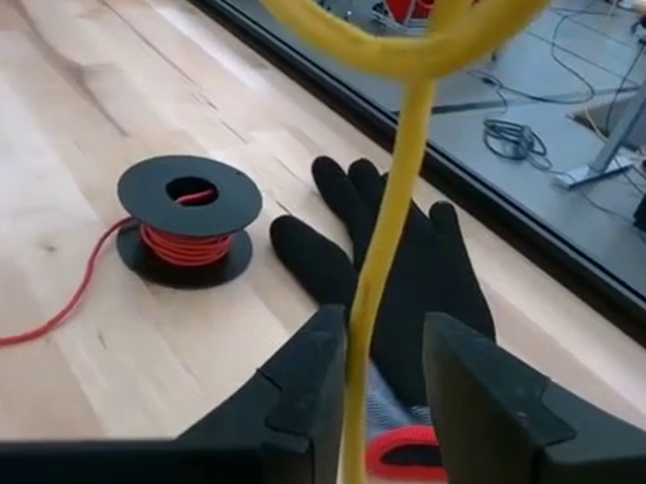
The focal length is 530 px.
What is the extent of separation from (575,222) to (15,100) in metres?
2.088

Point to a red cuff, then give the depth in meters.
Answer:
(410,435), 0.195 meters

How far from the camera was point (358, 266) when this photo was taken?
11.05 inches

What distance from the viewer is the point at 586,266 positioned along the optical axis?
0.320 m

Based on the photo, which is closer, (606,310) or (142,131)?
(606,310)

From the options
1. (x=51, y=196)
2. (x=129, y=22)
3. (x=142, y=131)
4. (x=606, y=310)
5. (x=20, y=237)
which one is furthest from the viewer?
(x=129, y=22)

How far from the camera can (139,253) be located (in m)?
0.259

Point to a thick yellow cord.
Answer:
[385,255]

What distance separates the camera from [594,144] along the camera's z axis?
2808 mm

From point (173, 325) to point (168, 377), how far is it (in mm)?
28

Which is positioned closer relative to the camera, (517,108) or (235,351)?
(235,351)

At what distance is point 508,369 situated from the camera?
0.077 meters

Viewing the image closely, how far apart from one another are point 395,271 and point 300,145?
15.2 cm

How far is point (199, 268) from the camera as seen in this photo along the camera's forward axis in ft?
0.857

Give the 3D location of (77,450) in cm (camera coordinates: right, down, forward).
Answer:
(-1.6, 1.4, 3.5)

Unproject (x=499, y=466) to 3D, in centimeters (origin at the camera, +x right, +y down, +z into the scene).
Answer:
(2.3, 3.0, 6.9)

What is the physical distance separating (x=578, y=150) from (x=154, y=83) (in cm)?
271.2

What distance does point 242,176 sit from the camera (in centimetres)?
27.7

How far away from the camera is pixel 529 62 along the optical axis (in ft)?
12.072
